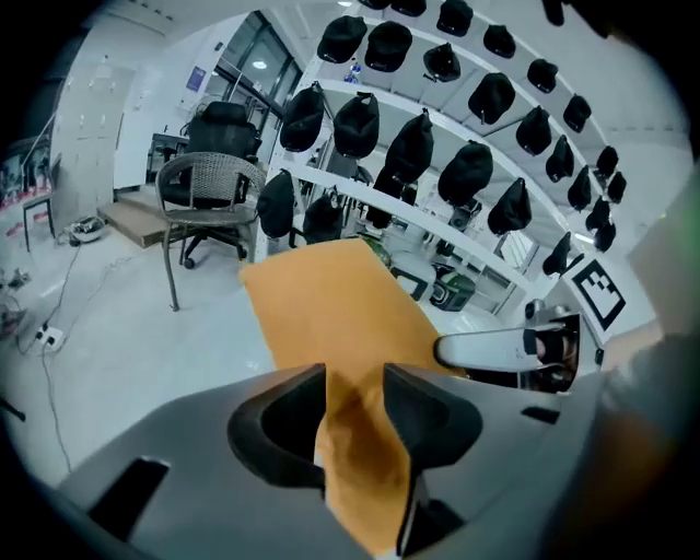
Q1. which one is more distant point <234, 223> or point <377, 252>
A1. Point <377, 252> is more distant.

Q2. So how far away from us is point <252, 177> in this picture?
A2. About 747 mm.

Q3. What's the distance from my viewpoint to point <392, 153>?
A3. That's 471 mm.

Q4. Point <435, 252> vs point <251, 160>, which is nearer the lens?
A4. Point <251, 160> is closer to the camera.

Q5. How far does point <261, 181> lie from the point of view of this shot?
A5. It's roughly 740 mm from the lens.

